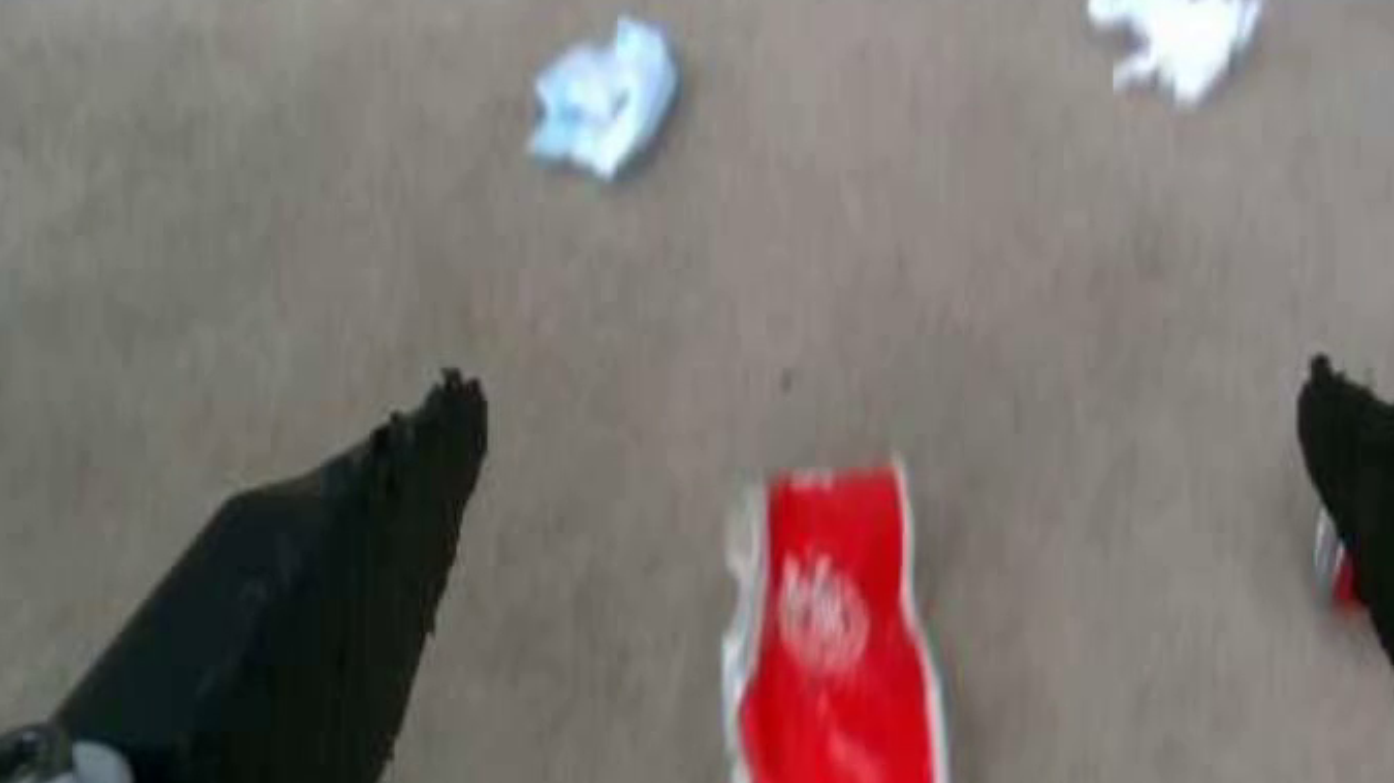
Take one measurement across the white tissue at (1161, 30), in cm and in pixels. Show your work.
Real size ≈ 10.6 cm
Edge pixels: (1086, 11), (1242, 51)
Size in pixels = sqrt((1242 - 1086)^2 + (51 - 11)^2) = 161 px
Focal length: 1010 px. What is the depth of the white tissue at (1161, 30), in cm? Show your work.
Distance from the camera = focal length * real size / size in pixels = 1010 * 10.6 / 161 = 66.5 cm
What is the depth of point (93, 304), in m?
0.642
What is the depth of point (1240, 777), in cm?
42.2
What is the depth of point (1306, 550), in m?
0.477
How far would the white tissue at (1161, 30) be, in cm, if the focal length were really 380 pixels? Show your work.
Distance from the camera = focal length * real size / size in pixels = 380 * 10.6 / 161 = 25.0 cm
